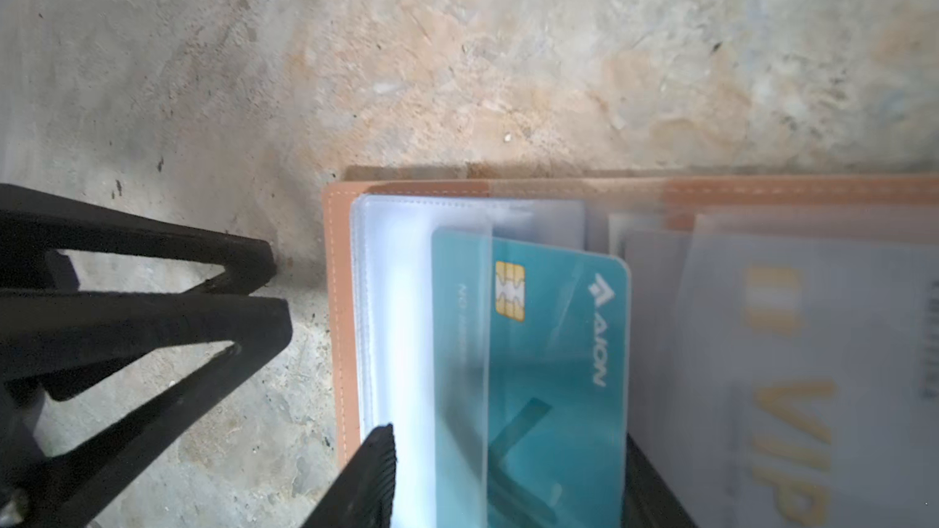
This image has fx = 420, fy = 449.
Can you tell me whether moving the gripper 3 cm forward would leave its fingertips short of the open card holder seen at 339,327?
Yep
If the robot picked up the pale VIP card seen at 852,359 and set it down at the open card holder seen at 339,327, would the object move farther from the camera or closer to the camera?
farther
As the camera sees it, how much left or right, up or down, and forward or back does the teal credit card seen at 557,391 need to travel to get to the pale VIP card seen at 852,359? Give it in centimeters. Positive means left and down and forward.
(-5.2, -0.8, -0.6)
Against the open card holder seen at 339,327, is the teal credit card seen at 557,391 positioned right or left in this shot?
right
